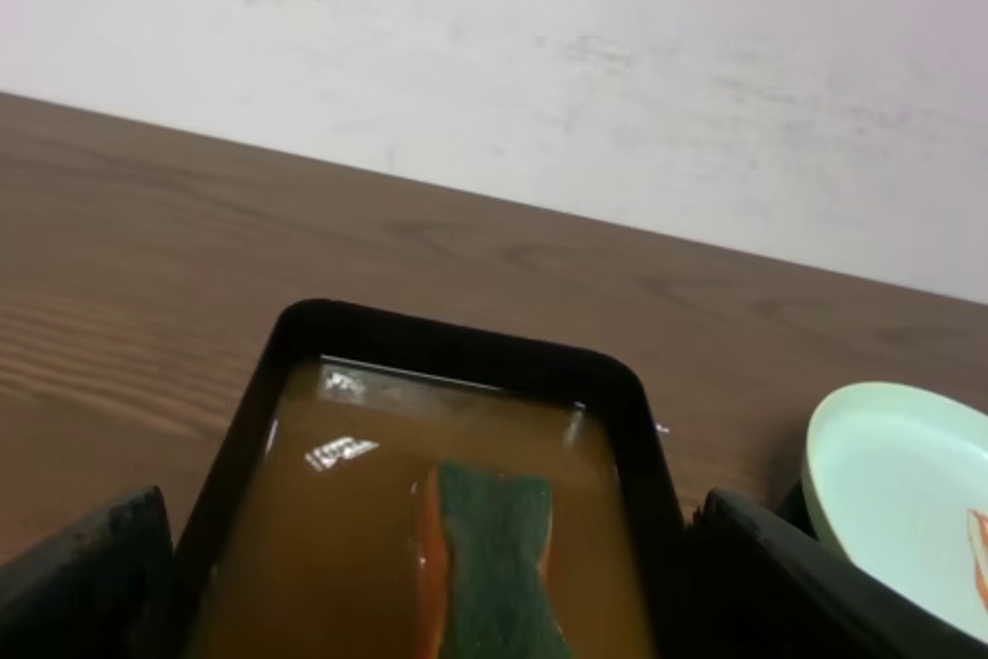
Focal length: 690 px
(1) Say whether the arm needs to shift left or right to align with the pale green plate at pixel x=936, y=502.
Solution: Easy: right.
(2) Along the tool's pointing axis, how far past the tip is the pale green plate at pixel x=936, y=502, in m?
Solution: Around 0.191 meters forward.
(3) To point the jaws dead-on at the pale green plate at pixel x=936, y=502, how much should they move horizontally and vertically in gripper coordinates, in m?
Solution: The gripper should go 0.257 meters right and 0.180 meters down.
